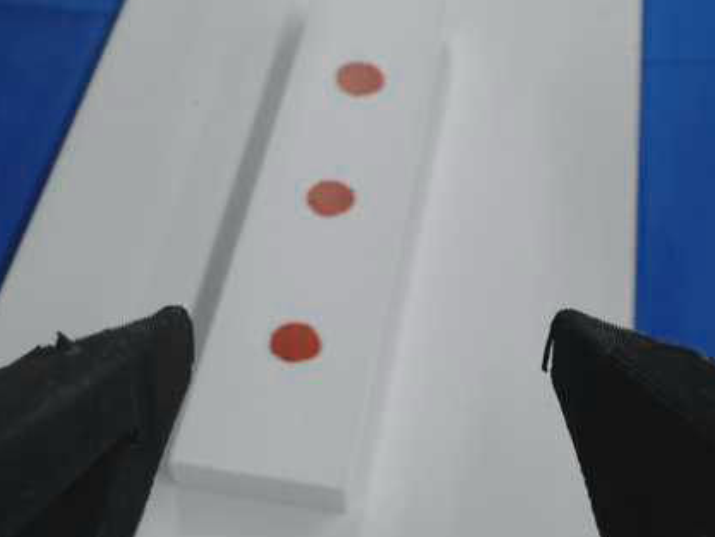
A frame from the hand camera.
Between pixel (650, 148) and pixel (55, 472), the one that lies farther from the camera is pixel (650, 148).
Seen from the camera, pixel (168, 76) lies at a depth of 0.455 m.
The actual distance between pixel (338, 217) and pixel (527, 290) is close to 0.072 m.
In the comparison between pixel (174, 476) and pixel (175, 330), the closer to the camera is pixel (175, 330).
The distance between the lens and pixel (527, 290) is 0.387 m.
